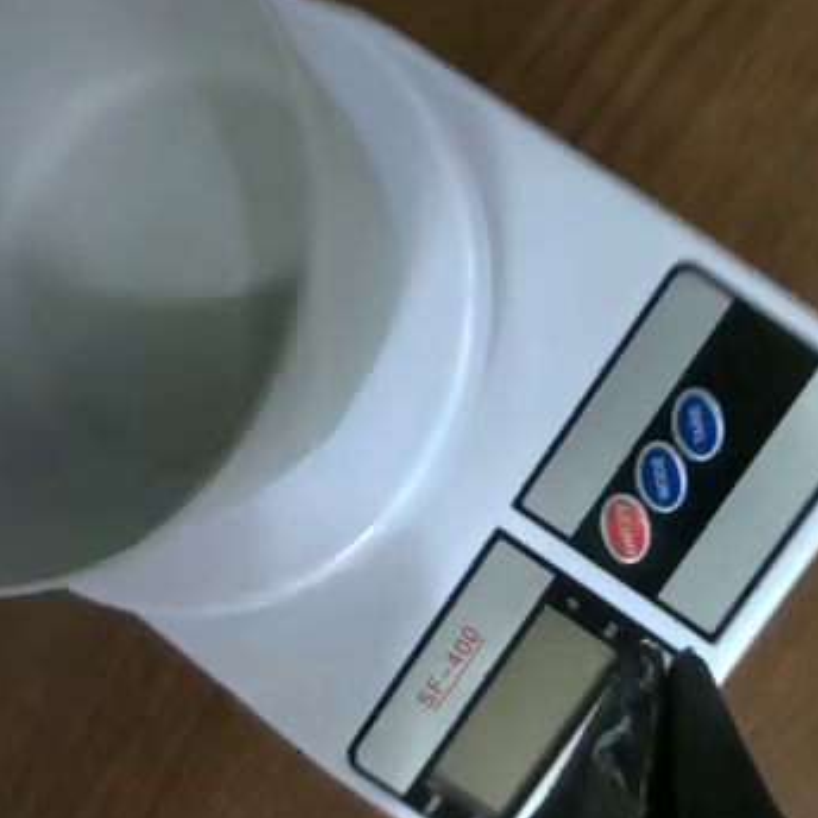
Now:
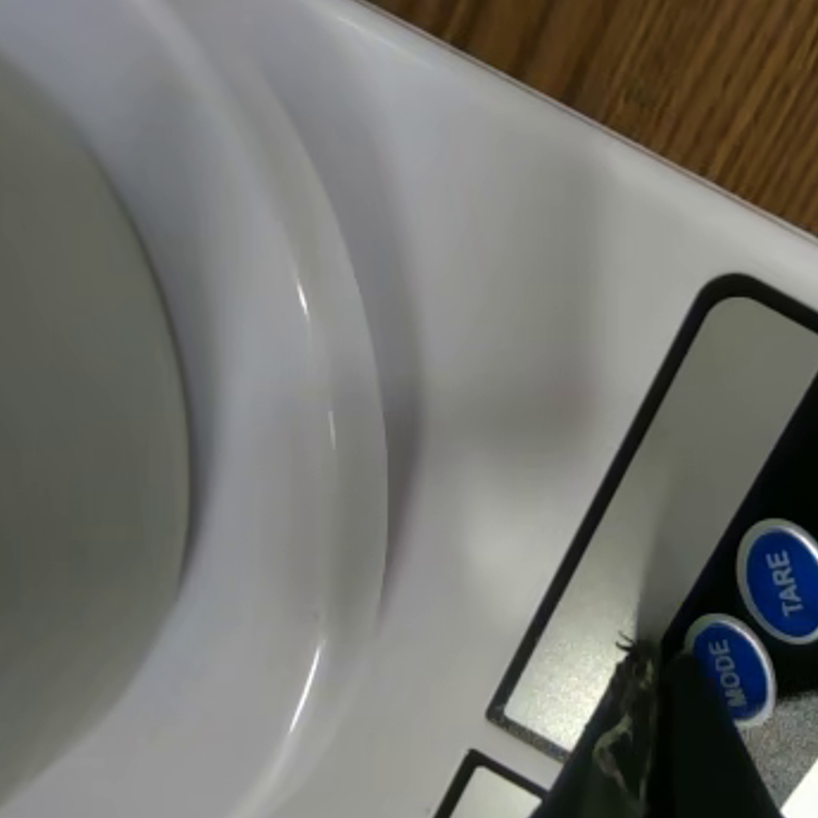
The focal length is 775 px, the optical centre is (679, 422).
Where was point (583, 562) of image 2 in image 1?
[586, 409]
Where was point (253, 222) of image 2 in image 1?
[440, 199]
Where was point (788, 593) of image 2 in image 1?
[698, 430]
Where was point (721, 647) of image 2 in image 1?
[659, 461]
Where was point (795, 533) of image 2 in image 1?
[705, 396]
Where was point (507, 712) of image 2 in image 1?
[525, 503]
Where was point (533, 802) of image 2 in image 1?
[530, 562]
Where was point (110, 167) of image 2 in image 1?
[368, 158]
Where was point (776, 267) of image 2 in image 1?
[709, 262]
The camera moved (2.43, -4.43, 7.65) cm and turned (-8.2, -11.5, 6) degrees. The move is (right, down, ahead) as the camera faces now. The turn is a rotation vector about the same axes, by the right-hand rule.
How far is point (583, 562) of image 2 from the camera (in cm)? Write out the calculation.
Same point in image 1: (586, 409)
Lens distortion: small
Without the rotation = (586, 409) rotated by (8.2, 11.5, -6) degrees = (735, 299)
Disparity in y = 299 - 562 = -263 px
Pixels from centre = 299 - 422 = -123 px
Depth = (focal length * move down - pixels from centre * move ahead) / disparity = (775 * (-4.43) - (-123) * 7.65) / (-263) = (-3433.25 - (-940.95)) / (-263) = -2492.3 / (-263) = 9.5 cm
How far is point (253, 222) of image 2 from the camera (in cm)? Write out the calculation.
Same point in image 1: (440, 199)
Lens distortion: small
Without the rotation = (440, 199) rotated by (8.2, 11.5, -6) degrees = (567, 105)
Disparity in x = 567 - 253 = 314 px
Pixels from centre = 567 - 679 = -112 px
Depth = (focal length * move right - pixels from centre * move ahead) / disparity = (775 * 2.43 - (-112) * 7.65) / 314 = (1883.25 - (-856.8)) / 314 = 2740.05 / 314 = 8.7 cm
